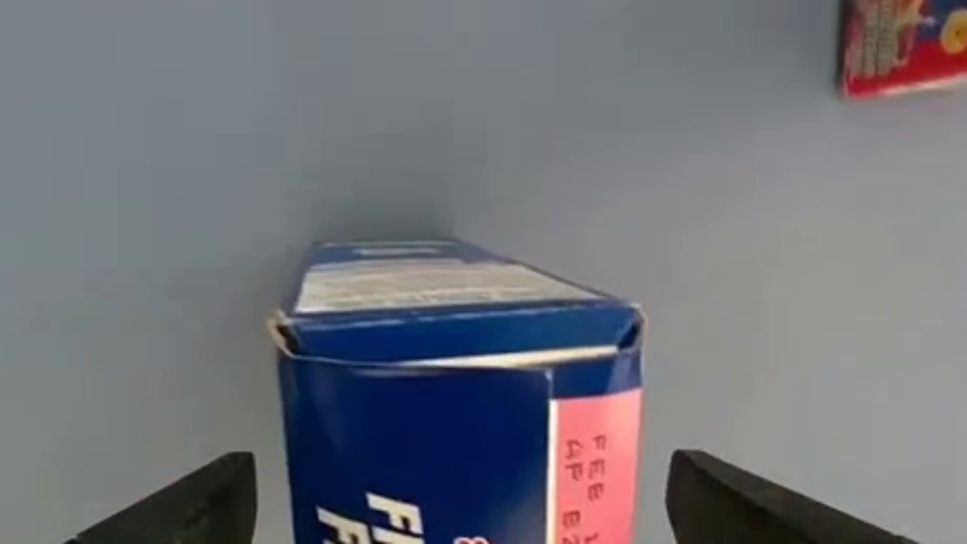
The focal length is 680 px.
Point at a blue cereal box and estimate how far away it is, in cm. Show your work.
Position in the image: (464, 362)
Edge pixels: (292, 497), (634, 497)
Size in the image = 634 − 292 = 342 px
Actual size ≈ 4.1 cm
Depth = focal length × actual size ÷ size in the image = 680 × 4.1 ÷ 342 = 8.2 cm
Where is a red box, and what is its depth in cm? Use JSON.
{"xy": [926, 43], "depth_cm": 16.1}
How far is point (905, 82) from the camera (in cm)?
16.8
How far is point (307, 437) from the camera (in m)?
0.08
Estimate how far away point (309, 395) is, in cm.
7.7
